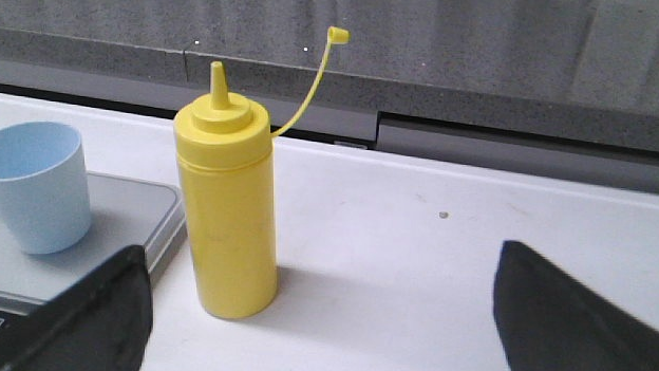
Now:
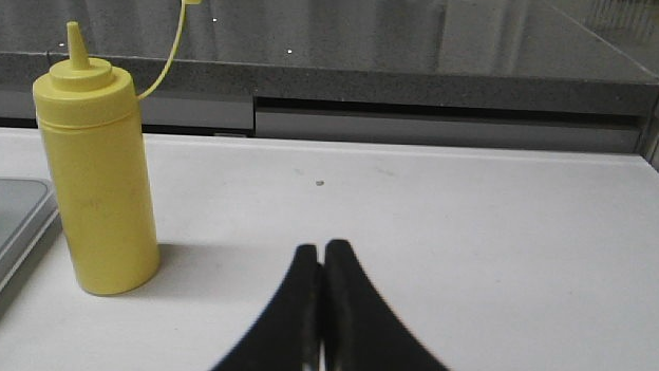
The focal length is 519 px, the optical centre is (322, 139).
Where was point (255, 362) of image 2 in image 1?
on the gripper
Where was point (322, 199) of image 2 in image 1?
[446, 236]
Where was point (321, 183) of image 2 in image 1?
[445, 215]
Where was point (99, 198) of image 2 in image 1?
[228, 234]
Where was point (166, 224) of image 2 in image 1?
[284, 243]
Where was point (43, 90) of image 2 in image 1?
[184, 129]
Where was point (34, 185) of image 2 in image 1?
[166, 192]
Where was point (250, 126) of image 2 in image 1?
[372, 137]
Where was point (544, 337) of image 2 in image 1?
out of view
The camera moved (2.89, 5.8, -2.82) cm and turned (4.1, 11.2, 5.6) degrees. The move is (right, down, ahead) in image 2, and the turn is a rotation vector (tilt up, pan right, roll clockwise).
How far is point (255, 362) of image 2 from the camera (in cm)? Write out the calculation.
Match in image 1: it moves with the camera, so can't triangulate
Depth by eye ~ 7.0 cm
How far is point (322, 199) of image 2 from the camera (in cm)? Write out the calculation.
Match in image 1: (446, 236)
Lens distortion: small
Without the rotation = (446, 236) rotated by (-4.1, -11.2, -5.6) degrees = (354, 264)
Shift in y = 264 - 199 = 65 px
Pixels from centre = 264 - 139 = 125 px
Depth = (focal length * move down - pixels from centre * move ahead) / shift = (519 * 5.8 - 125 * (-2.82)) / 65 = (3010.2 - (-352.5)) / 65 = 3362.7 / 65 = 51.7 cm
